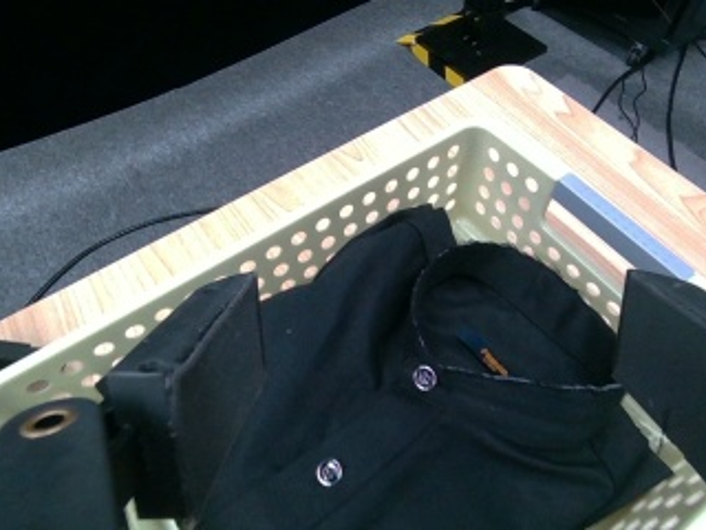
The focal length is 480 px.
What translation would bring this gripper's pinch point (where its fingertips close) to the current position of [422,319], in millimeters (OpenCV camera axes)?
(21, 22, 157)

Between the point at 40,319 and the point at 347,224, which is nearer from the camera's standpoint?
the point at 347,224

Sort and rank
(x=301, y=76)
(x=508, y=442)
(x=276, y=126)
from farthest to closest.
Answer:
(x=301, y=76), (x=276, y=126), (x=508, y=442)

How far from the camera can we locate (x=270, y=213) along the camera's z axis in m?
0.354

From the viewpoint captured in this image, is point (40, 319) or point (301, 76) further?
point (301, 76)

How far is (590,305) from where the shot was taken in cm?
24.0

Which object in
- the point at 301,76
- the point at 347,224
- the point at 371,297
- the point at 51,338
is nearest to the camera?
the point at 371,297

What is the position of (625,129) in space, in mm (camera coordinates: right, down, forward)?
(755, -377, 1262)

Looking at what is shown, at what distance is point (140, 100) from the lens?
4.315 ft

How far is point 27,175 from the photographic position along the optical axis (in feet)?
4.381

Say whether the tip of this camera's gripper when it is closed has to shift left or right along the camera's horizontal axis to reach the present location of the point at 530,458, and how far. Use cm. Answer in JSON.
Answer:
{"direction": "right", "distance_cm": 6.0}

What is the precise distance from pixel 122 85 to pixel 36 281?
52.5cm

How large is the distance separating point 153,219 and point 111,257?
0.428 feet

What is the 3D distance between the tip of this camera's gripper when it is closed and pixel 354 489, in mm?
135

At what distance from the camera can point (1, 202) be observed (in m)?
1.292

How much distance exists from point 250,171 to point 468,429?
1.156 meters

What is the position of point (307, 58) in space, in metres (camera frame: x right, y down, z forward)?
(-0.138, -0.647, 1.516)

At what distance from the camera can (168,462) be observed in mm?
66

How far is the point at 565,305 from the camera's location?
250 millimetres

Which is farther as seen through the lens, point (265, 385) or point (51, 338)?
point (51, 338)

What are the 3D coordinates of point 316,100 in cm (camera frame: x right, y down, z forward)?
(-10.2, -47.8, 140.6)

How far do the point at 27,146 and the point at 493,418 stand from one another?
1574 millimetres

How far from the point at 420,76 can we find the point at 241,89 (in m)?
0.536

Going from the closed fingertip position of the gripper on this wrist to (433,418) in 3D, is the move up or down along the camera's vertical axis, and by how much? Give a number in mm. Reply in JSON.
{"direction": "down", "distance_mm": 62}

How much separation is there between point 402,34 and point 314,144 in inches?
21.98

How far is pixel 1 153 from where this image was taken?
1.388m

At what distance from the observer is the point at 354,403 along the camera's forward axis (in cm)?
23.4
